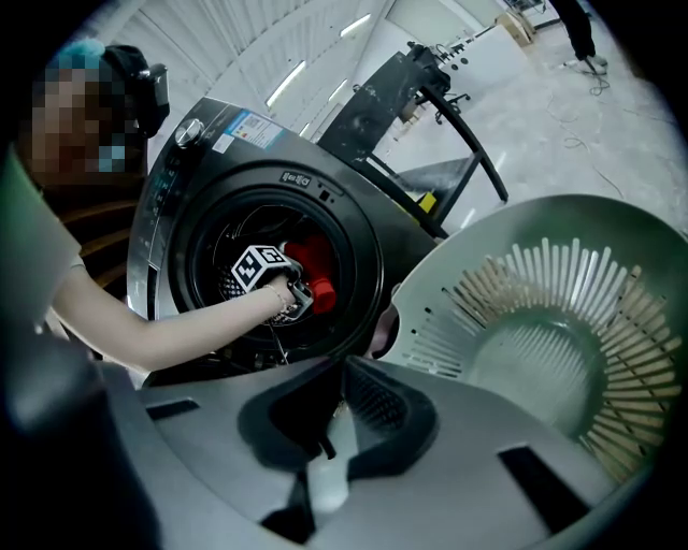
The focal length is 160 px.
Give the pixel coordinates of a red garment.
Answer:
(313, 266)

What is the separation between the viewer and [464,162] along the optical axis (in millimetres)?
538

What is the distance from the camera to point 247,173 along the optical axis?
25.5 centimetres

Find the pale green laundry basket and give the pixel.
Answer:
(559, 355)

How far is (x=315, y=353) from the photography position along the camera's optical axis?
42.0 cm

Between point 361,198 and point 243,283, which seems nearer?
point 243,283

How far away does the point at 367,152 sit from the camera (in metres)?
0.422

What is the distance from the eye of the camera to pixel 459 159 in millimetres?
577

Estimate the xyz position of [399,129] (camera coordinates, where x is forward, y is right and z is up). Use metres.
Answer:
(2.808, 1.212, 3.344)

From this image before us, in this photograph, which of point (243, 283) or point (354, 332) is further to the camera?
point (354, 332)

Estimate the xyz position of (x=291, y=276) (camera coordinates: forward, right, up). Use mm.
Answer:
(323, -110, 1)

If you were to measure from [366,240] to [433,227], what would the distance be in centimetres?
40.0

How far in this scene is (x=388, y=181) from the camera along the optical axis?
484 mm

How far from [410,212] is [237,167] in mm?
567

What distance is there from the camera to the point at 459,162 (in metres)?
0.569

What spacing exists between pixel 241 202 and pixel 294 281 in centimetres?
19.6

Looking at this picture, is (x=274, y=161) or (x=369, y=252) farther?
(x=369, y=252)

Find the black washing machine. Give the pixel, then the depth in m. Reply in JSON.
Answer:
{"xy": [214, 161], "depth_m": 0.222}

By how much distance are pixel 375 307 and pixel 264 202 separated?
1.168 ft

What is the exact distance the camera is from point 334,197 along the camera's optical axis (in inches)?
12.62
